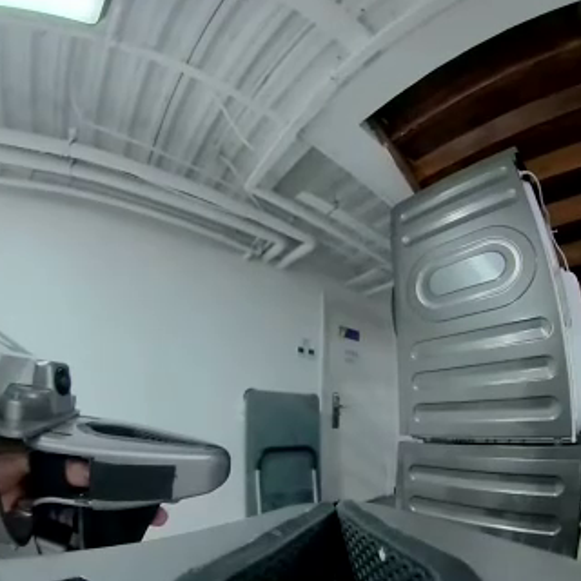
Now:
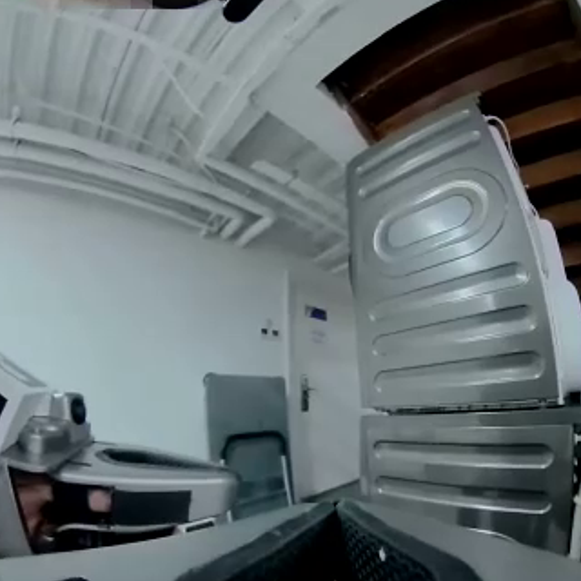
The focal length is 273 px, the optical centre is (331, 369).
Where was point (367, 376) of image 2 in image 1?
[406, 407]
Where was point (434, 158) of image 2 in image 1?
[473, 213]
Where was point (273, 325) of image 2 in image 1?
[309, 345]
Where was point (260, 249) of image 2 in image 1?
[299, 272]
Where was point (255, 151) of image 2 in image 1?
[299, 182]
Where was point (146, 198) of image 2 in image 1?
[194, 221]
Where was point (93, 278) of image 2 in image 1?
[144, 295]
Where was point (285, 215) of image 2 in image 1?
[324, 241]
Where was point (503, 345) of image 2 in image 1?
[526, 389]
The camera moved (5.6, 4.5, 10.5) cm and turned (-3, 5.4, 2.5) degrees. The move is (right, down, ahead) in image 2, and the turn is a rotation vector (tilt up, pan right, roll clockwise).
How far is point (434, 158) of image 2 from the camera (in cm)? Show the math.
Match in image 1: (473, 213)
Lens distortion: too large to triangulate
Estimated depth ~ 58.7 cm
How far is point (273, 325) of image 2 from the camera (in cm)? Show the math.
Match in image 1: (309, 345)
Lens distortion: small
Without the rotation = (309, 345) rotated by (3, -5.4, -2.5) degrees = (281, 332)
Shift in x = 281 - 273 = 8 px, too small to triangulate
Estimated depth ~ 228.8 cm
